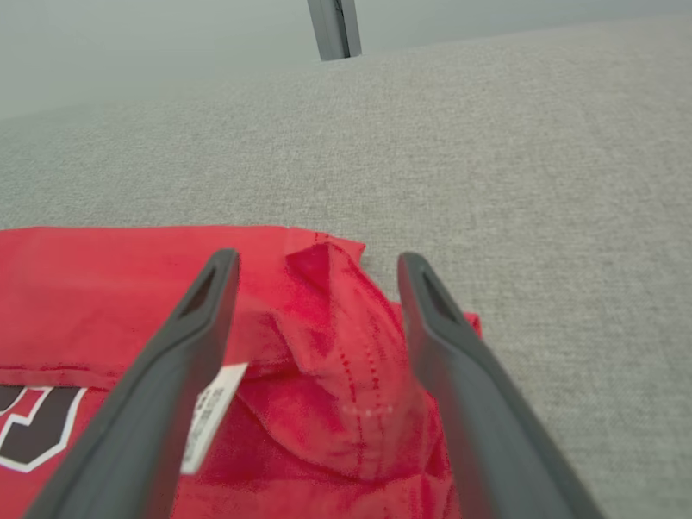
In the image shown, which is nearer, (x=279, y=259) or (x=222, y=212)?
(x=279, y=259)

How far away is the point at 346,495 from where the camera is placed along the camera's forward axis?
0.358ft

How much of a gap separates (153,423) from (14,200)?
0.915 feet

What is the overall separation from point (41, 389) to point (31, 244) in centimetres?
7.4

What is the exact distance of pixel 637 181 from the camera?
179 mm

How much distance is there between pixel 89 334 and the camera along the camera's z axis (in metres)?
0.156

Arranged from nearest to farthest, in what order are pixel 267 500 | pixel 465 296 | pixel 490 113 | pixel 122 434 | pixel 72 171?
pixel 122 434, pixel 267 500, pixel 465 296, pixel 490 113, pixel 72 171

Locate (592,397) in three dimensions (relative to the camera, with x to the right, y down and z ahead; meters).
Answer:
(0.072, 0.040, 0.128)

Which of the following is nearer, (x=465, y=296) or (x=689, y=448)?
(x=689, y=448)

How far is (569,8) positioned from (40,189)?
2.027ft

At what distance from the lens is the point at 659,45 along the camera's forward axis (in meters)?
0.263

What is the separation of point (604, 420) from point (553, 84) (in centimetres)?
19.4

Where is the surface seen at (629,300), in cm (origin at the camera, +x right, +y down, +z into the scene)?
(9.5, 1.4, 14.5)

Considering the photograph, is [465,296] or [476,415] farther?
[465,296]

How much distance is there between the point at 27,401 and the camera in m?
0.152

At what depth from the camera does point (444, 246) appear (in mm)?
171

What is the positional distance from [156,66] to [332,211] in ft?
2.033

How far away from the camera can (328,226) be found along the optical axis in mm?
188

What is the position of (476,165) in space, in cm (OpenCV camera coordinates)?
(6.1, -4.5, 20.1)

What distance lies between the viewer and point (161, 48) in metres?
0.623

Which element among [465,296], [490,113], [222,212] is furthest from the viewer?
[490,113]

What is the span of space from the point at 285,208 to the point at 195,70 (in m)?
0.564

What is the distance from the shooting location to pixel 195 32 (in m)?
0.598
